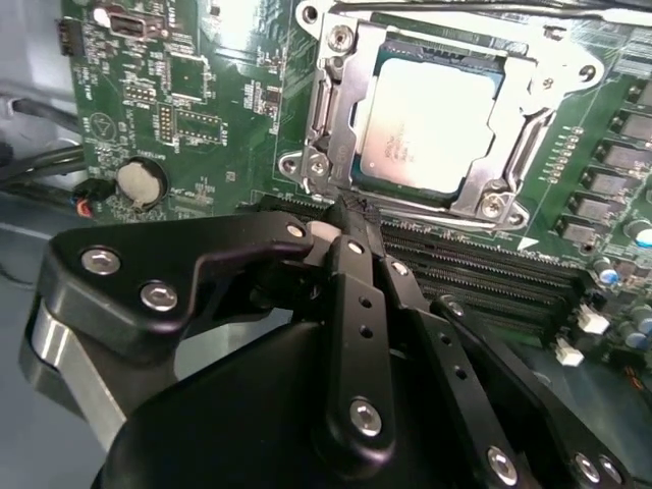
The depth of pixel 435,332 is 9.4 cm.
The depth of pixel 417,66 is 13.3 cm.
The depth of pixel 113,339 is 6.6 cm.
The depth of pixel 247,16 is 14.1 cm.
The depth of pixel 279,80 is 15.1 cm.
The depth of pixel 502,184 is 15.3 cm.
